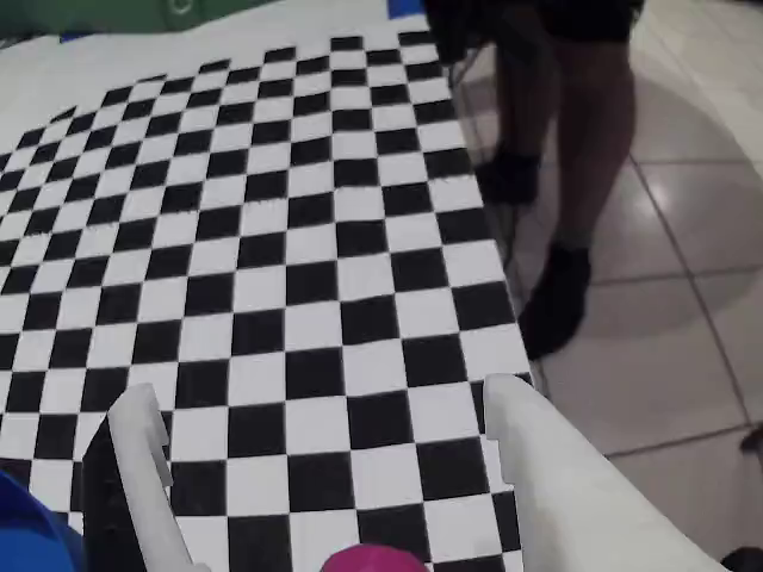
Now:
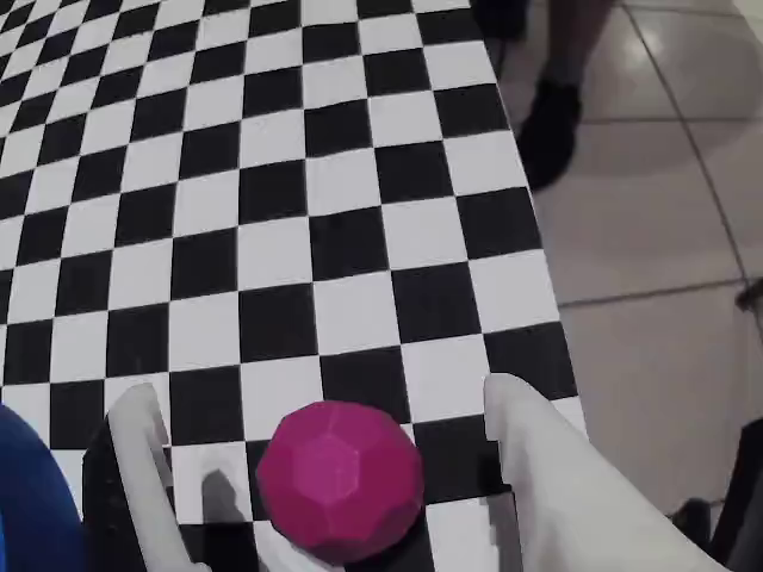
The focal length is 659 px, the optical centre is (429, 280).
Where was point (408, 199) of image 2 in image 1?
[429, 384]
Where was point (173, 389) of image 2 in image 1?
[231, 529]
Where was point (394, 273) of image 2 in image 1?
[418, 445]
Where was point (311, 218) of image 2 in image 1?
[348, 398]
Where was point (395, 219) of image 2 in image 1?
[419, 401]
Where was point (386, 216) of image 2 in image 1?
[412, 397]
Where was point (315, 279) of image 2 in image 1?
[352, 448]
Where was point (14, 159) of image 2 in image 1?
[73, 314]
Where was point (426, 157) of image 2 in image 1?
[445, 347]
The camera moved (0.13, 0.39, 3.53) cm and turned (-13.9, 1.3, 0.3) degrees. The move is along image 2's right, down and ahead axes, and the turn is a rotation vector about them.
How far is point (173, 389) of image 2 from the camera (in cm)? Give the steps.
Match in image 1: (231, 529)
Lens distortion: too large to triangulate
Estimated depth ≈ 15.2 cm
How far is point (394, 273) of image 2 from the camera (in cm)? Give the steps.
Match in image 1: (418, 445)
Lens distortion: small
Corrected for the turn = (418, 445) rotated by (13.9, -1.3, -0.3) degrees = (404, 282)
Shift in x = 404 - 394 = 10 px
Pixels from centre = 404 - 429 = -25 px
Depth = (focal length · move right - pixels from centre · move ahead) / shift = (659 · 0.13 - (-25) · 3.53) / 10 = (85.67 - (-88.25)) / 10 = 173.92 / 10 = 17.4 cm
